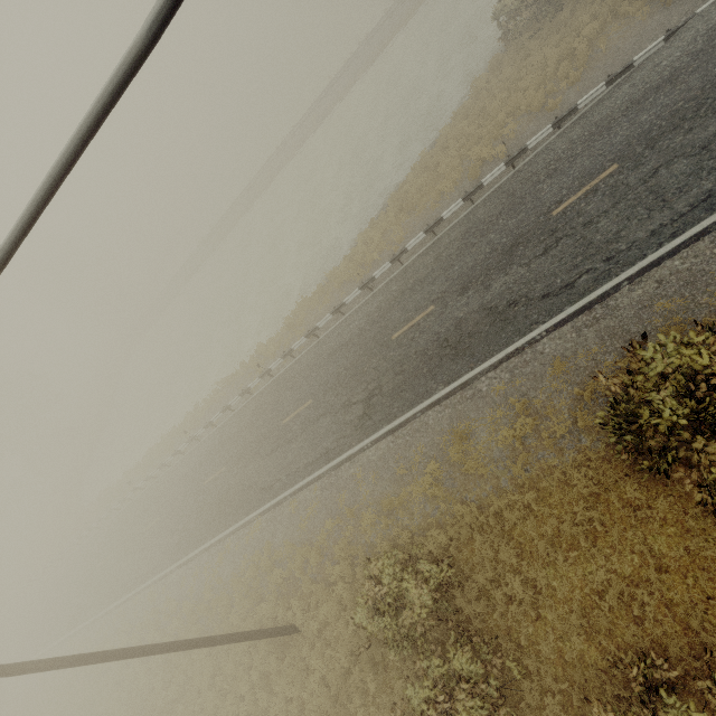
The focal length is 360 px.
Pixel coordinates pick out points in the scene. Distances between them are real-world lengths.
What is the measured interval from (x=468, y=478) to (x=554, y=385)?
3750mm

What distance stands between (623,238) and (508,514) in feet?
28.3

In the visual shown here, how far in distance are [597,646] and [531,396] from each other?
5.87 meters

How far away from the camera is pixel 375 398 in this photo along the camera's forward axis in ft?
48.3

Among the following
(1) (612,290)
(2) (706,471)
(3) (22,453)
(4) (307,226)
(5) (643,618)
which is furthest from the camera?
(3) (22,453)

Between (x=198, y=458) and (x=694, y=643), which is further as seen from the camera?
(x=198, y=458)

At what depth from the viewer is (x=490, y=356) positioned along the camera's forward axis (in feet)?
39.4

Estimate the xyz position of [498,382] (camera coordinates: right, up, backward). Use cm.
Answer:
(456, -78, -1162)

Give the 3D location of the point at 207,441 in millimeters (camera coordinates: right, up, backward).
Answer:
(-9923, -5497, -23609)

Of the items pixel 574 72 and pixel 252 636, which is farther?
pixel 574 72

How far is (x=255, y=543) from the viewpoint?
647 inches

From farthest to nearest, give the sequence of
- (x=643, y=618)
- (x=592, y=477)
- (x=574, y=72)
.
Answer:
(x=574, y=72) → (x=592, y=477) → (x=643, y=618)

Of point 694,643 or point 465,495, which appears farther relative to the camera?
point 465,495

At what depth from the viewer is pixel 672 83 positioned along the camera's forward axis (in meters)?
11.5

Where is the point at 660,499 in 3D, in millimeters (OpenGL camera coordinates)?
(6498, -3039, -7688)

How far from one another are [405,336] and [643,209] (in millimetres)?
8533

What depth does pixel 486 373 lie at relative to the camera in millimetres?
11977

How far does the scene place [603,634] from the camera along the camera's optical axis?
25.4ft
